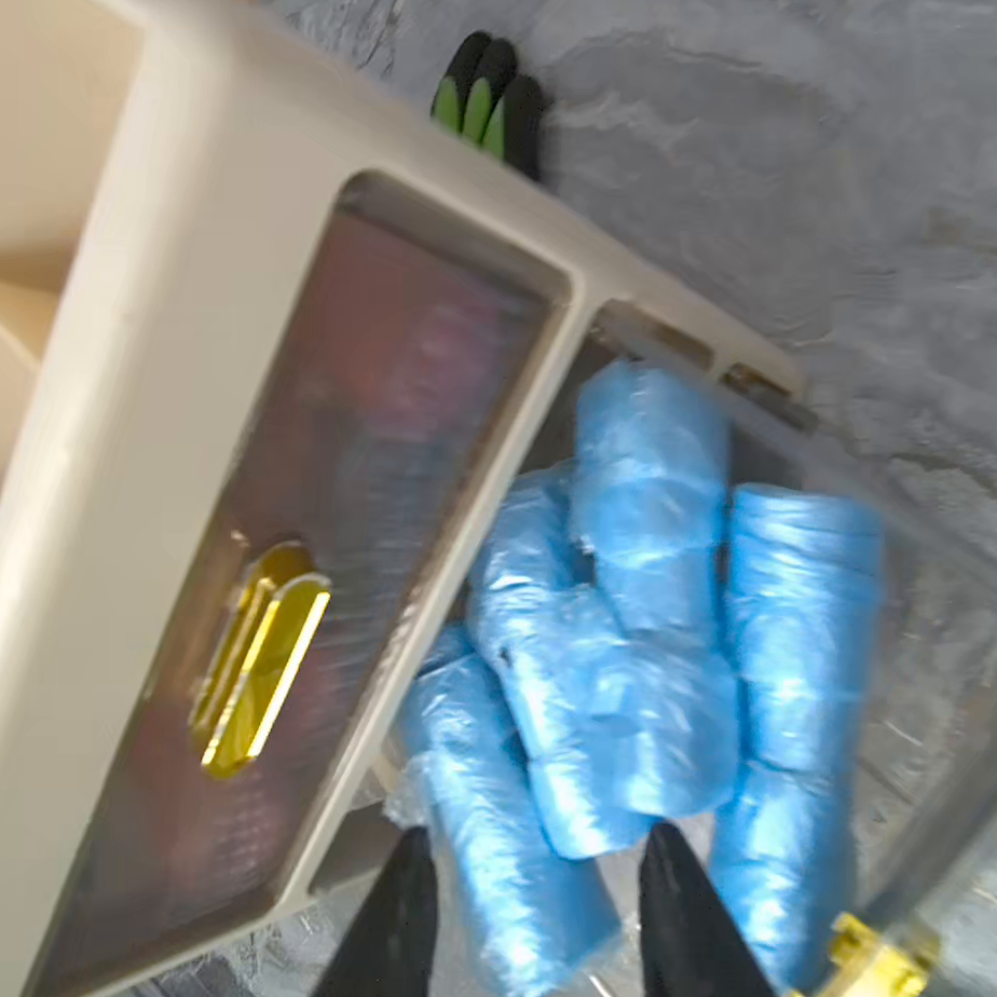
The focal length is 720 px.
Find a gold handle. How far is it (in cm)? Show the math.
Location: (285, 592)
Endpoints: (206, 771), (304, 548)
Size in the image = sqrt((304 - 206)^2 + (771 - 548)^2) = 244 px
True size: about 4.8 cm
Depth = focal length * true size / size in the image = 720 * 4.8 / 244 = 14.2 cm
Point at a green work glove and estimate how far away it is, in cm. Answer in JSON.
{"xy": [486, 103], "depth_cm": 39.2}
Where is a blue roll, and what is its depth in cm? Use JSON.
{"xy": [544, 925], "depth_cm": 20.3}
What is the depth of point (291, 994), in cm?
44.6
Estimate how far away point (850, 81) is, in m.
0.293
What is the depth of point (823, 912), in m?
0.165
